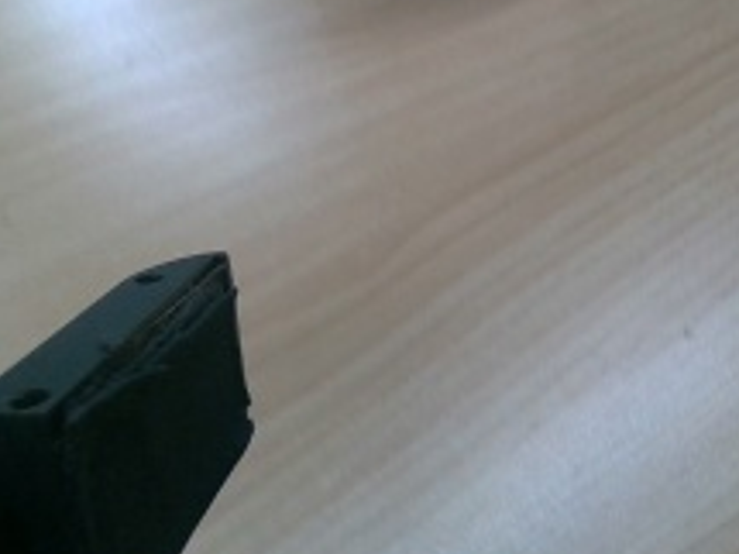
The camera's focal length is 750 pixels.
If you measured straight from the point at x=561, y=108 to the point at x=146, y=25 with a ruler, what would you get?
16.4 cm
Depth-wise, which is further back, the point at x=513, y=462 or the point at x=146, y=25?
The point at x=146, y=25
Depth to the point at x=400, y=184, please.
23.3 cm
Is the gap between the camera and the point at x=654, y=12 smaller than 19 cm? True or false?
False
